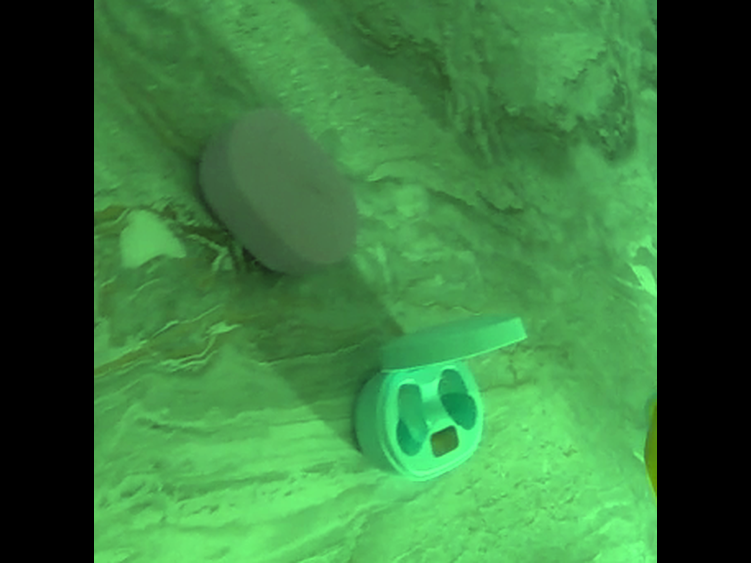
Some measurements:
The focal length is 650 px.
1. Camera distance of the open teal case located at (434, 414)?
About 23.6 cm
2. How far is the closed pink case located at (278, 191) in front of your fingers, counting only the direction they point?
About 11.9 cm
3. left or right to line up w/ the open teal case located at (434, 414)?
Right
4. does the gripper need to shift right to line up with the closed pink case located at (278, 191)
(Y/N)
N
